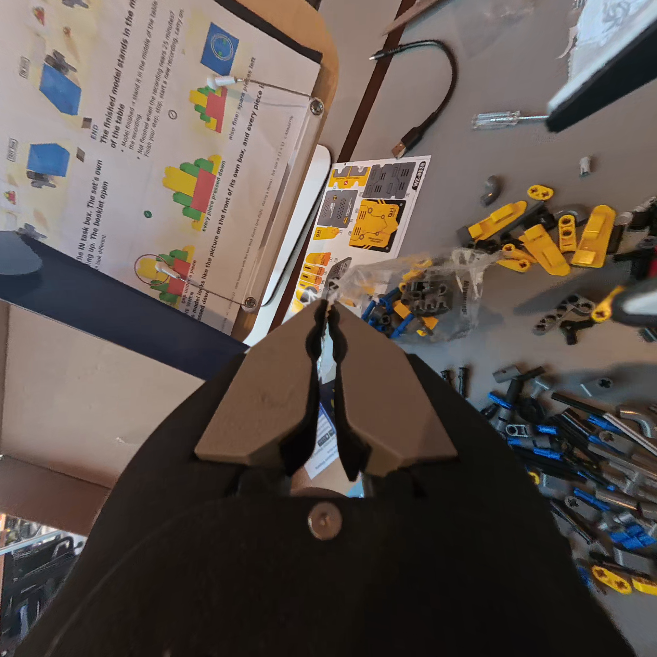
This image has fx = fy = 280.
Q1. So how far away from us is pixel (218, 241) in this picture in cm? Digits only.
A1. 27.5

Q2. Give me the range from the camera to pixel (27, 99). (in cm) Digits only.
A2. 21.3

Q3. Estimate the real-world distance between pixel (27, 99) and pixel (56, 538). (in cm) Digits only.
A3. 381.6

Q4. How far does pixel (103, 122) lie from the point of view of this shot in cm? Digits only.
A4. 22.7

Q5. Camera-to-pixel (463, 448) range in cm? Digits only.
A5. 6.6

